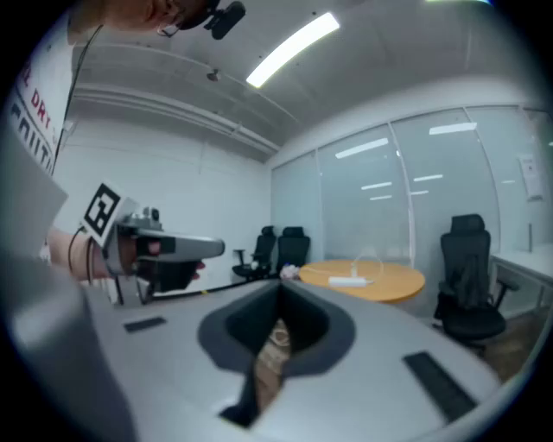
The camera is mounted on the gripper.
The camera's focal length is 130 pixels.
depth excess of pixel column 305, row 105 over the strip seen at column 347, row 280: 138 cm
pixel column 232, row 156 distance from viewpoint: 229 cm
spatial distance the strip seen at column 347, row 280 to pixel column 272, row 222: 191 cm
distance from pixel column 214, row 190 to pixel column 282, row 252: 151 cm
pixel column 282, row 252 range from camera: 190 cm
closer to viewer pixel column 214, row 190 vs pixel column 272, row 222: Pixel column 214, row 190
